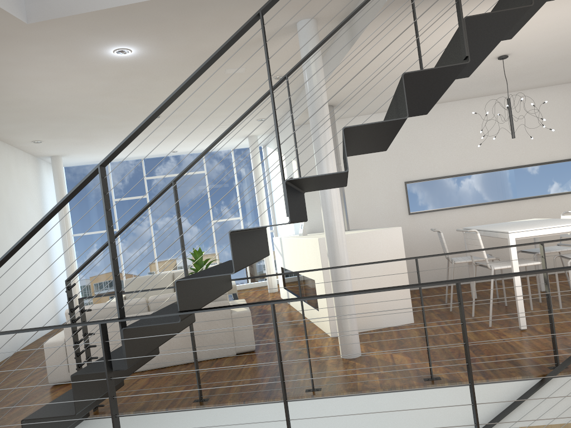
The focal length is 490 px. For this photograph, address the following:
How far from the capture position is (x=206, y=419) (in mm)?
2911

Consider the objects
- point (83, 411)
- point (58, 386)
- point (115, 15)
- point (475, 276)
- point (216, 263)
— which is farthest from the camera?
point (216, 263)

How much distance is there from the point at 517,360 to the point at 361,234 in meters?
1.65

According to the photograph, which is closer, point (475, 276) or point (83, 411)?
point (83, 411)

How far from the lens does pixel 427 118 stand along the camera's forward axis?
598 centimetres

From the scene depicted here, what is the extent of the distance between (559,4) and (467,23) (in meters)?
1.92

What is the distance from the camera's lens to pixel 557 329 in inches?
139

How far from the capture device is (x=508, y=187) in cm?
597

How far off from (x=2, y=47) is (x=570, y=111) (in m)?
5.79

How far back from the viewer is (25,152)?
21.5 feet

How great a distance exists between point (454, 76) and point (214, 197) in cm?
674

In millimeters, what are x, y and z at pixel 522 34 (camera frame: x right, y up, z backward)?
(1815, 1474, -3780)

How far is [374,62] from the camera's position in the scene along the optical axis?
13.1 ft

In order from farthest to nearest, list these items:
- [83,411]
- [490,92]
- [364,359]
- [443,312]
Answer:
[490,92] → [443,312] → [364,359] → [83,411]

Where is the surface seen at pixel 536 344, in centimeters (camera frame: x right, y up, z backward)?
(164, -77, -323)

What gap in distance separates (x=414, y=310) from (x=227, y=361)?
200cm

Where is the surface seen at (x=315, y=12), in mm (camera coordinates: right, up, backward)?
(208, 1466, -3378)

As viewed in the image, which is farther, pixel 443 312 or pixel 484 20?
pixel 443 312

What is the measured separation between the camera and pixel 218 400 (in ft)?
9.73

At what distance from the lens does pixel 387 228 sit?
4387 millimetres

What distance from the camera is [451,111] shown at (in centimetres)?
594

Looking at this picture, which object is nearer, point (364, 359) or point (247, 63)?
point (364, 359)

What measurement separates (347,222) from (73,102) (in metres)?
2.96
